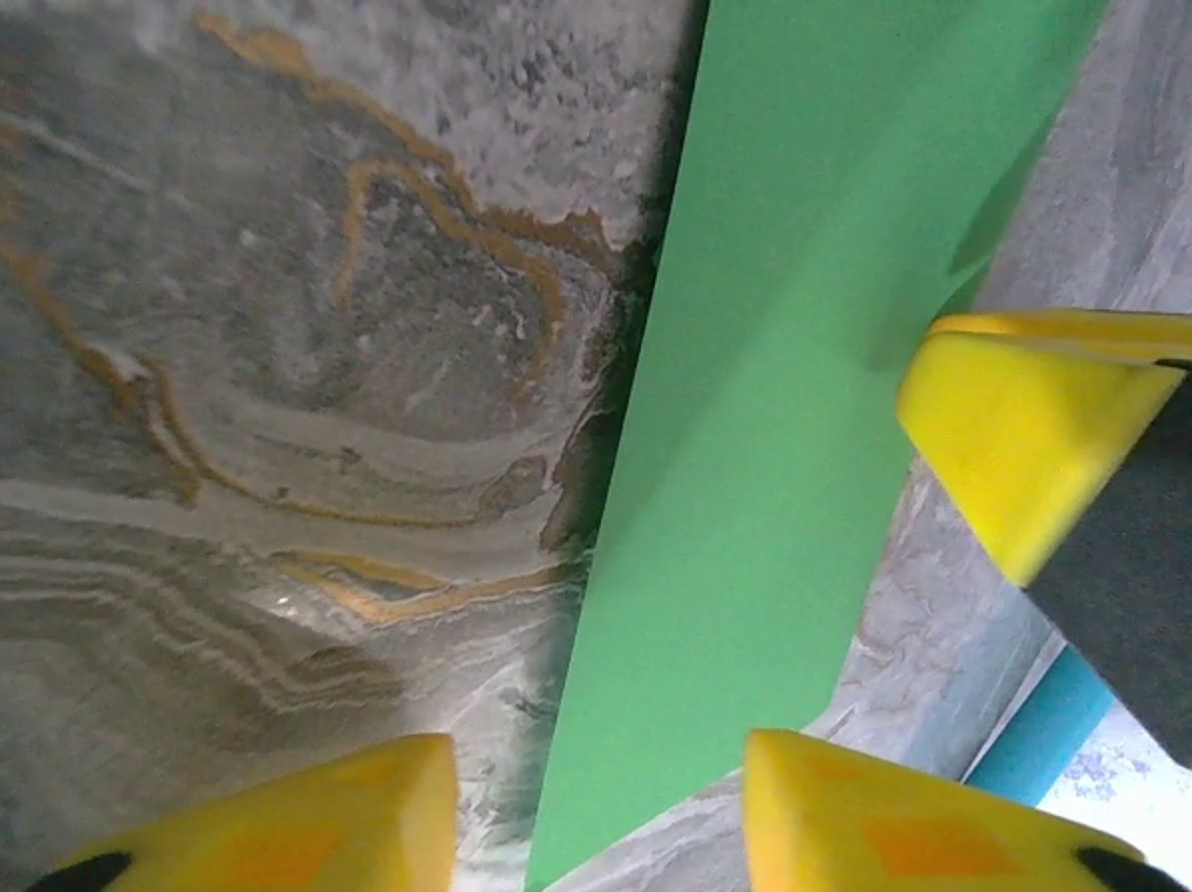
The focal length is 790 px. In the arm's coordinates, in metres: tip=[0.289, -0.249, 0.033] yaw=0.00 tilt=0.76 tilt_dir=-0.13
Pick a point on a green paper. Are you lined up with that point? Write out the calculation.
Green paper: pixel (865, 138)
Spot straight below the gripper: (500, 690)
Offset right in the image ≈ 0.065 m
Offset up in the image ≈ 0.062 m
Image right, in the arm's axes = (cos(yaw), sin(yaw)) = (cos(0.00), sin(0.00)) = (1.000, 0.000)
Image up, in the arm's axes = (-sin(yaw), cos(yaw)) = (0.000, 1.000)
Move = offset right * image right + offset up * image up = 0.065 * (1.000, 0.000) + 0.062 * (0.000, 1.000) = (0.065, 0.062) m
New position = tip + move = (0.289, -0.249) + (0.065, 0.062) = (0.354, -0.187) m
Length of the move = sqrt(0.065^2 + 0.062^2) = 0.090 m
Lined up (within 0.02 m)? 0.090 >= 0.02, so no
